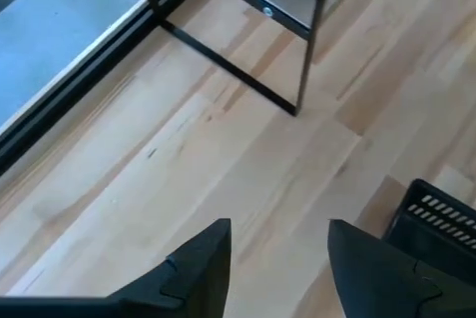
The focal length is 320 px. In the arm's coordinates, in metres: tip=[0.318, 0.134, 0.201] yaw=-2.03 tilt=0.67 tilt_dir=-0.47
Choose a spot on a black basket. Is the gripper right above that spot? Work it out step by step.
Black basket: pixel (474, 246)
Where the gripper would land: (267, 268)
Offset right in the picture: about 0.199 m
Offset up in the picture: about 0.017 m
Picture right, in the arm's axes = (cos(yaw), sin(yaw)) = (cos(-2.03), sin(-2.03)) = (-0.443, -0.896)
Picture up, in the arm's axes = (-sin(yaw), cos(yaw)) = (0.896, -0.443)
Move = offset right * picture right + offset up * picture up = 0.199 * (-0.443, -0.896) + 0.017 * (0.896, -0.443) = (-0.073, -0.186) m
Target = tip + move = (0.318, 0.134) + (-0.073, -0.186) = (0.245, -0.052) m
Distance to move = sqrt((-0.073)^2 + (-0.186)^2) = 0.200 m
Lined up (within 0.02 m)? 0.200 >= 0.02, so no
